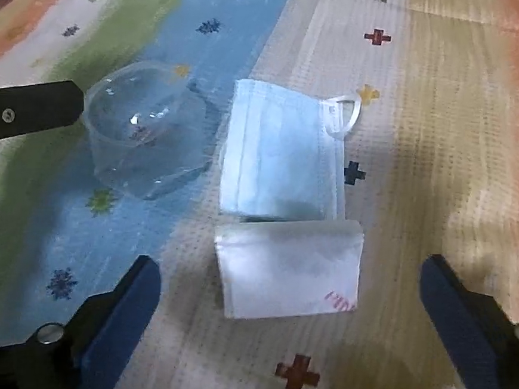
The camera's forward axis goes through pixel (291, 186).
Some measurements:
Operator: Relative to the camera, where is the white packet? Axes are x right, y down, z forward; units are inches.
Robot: (0.0, 1.8, 6.2)
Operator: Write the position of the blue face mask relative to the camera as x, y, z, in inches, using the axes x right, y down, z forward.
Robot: (-0.2, -0.3, 8.0)
